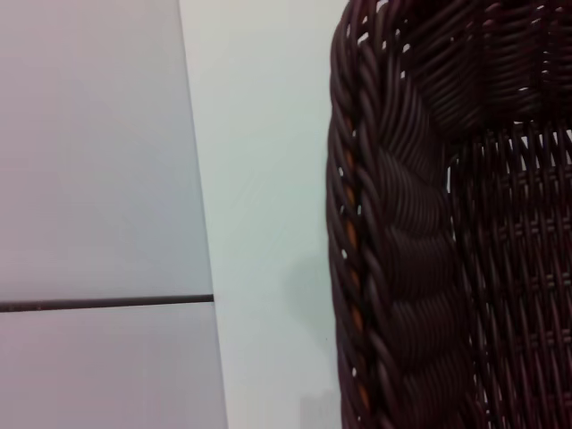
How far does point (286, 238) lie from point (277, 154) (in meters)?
0.052

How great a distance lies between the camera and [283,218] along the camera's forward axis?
1.066ft

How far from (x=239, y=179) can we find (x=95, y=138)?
0.088 meters

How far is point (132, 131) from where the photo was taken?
0.309 m

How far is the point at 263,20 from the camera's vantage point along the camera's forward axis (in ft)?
1.112

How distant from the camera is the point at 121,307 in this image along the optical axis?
27.5 cm

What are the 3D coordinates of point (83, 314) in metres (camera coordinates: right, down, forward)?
(-0.092, 0.046, 0.258)

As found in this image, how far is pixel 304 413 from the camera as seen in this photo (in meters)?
0.307

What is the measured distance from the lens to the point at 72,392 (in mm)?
244

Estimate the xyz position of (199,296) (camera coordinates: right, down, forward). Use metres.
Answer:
(-0.047, 0.047, 0.319)

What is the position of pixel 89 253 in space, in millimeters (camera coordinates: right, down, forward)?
(-93, 18, 268)

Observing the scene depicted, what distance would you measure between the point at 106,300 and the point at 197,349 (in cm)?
6.3

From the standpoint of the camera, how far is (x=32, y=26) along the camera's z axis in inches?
10.45

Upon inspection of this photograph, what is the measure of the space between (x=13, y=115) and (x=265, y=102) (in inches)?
5.65

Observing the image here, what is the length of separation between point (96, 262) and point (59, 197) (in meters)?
0.036

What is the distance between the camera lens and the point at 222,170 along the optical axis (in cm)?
33.8

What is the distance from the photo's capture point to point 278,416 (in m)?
0.307

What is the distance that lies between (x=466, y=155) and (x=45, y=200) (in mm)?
216
